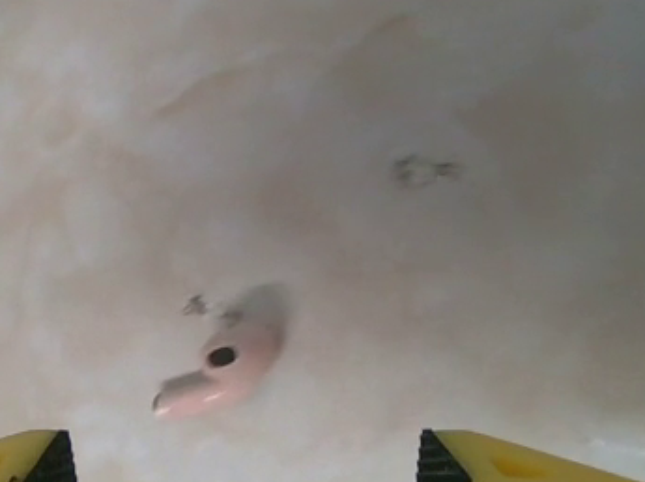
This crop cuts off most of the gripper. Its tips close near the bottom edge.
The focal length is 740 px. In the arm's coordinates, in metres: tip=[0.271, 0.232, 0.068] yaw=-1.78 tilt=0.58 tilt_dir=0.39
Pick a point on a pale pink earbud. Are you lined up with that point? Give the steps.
Pale pink earbud: at (245, 348)
Spot straight below the gripper: (347, 366)
Offset right in the image ≈ -0.021 m
Offset up in the image ≈ 0.003 m
Image right, in the arm's axes = (cos(yaw), sin(yaw)) = (cos(-1.78), sin(-1.78)) = (-0.208, -0.978)
Image up, in the arm's axes = (-sin(yaw), cos(yaw)) = (0.978, -0.208)
Move = offset right * image right + offset up * image up = -0.021 * (-0.208, -0.978) + 0.003 * (0.978, -0.208) = (0.007, 0.020) m
Goal = tip + move = (0.271, 0.232) + (0.007, 0.020) = (0.278, 0.252) m
Distance to move = sqrt(0.007^2 + 0.020^2) = 0.021 m
Lined up (within 0.02 m)? 0.021 >= 0.02, so no
